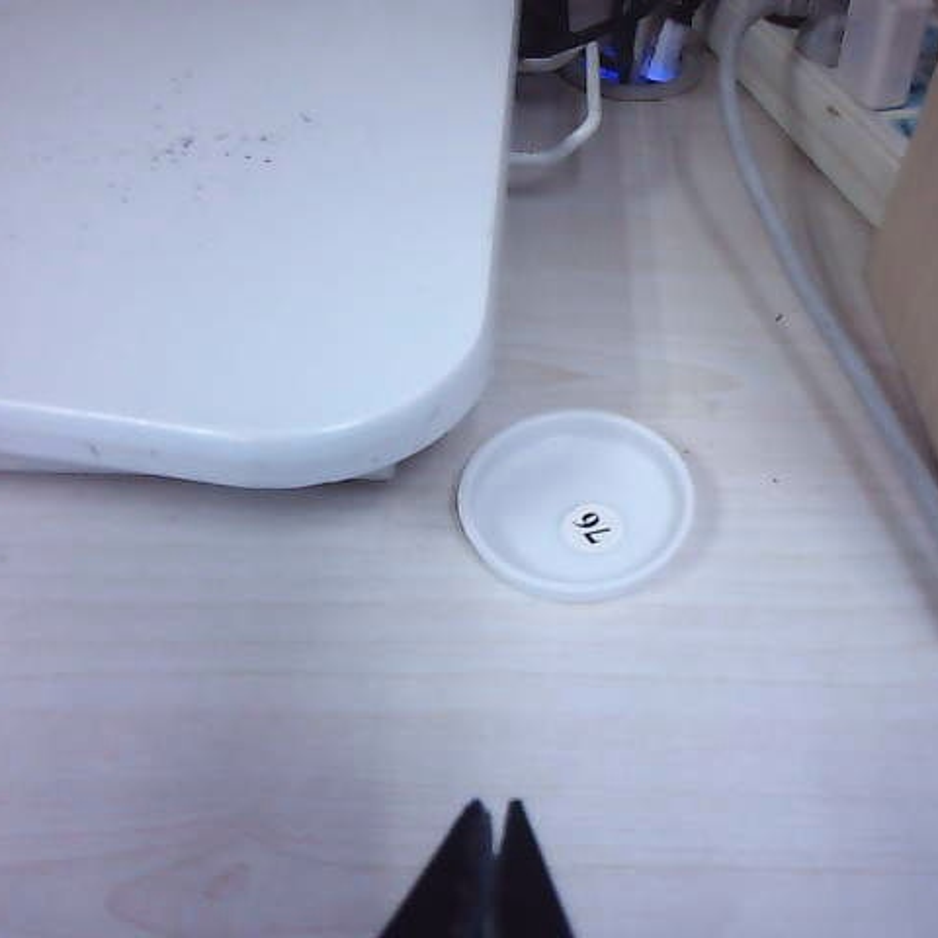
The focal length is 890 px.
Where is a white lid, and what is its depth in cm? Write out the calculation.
Pixel: (577, 501)
Opposite edges: (456, 504), (696, 504)
Size in pixels = 696 - 456 = 240 px
Physical size ≈ 7.2 cm
Distance = focal length * physical size / size in pixels = 890 * 7.2 / 240 = 26.7 cm
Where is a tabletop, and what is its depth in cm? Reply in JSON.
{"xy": [204, 217], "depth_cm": 25.7}
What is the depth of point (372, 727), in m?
0.219
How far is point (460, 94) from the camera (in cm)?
31.6
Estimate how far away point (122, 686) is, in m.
0.221
